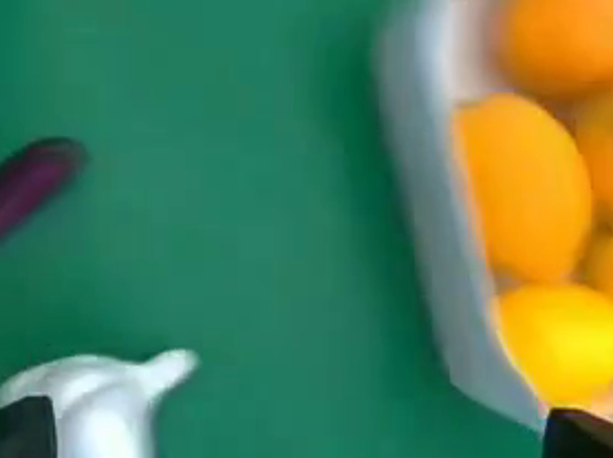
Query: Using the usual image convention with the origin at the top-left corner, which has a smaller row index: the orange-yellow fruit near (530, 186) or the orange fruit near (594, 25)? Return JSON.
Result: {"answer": "the orange fruit"}
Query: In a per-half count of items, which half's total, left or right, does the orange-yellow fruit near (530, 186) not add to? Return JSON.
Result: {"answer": "left"}
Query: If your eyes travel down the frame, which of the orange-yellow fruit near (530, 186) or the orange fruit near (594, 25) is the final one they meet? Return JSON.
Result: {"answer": "the orange-yellow fruit"}
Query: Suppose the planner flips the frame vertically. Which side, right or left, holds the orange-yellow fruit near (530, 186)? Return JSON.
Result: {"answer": "right"}
